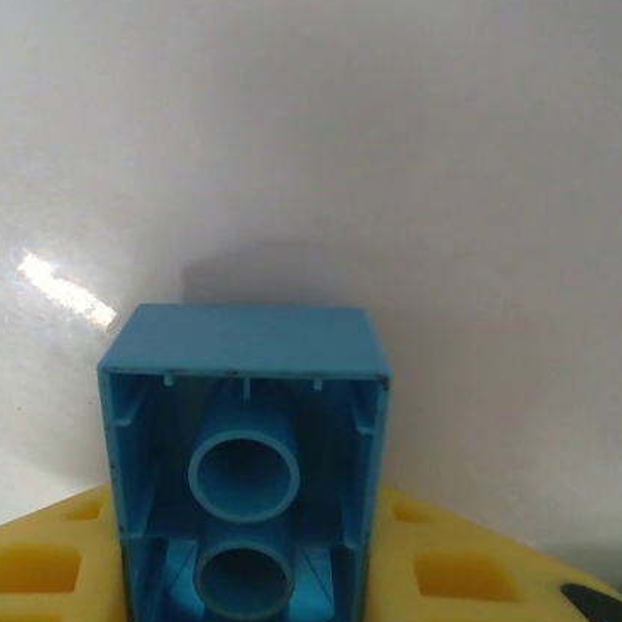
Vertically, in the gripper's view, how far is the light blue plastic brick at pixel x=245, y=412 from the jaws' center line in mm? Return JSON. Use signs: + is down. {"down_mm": -29}
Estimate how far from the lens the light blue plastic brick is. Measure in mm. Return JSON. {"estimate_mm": 70}
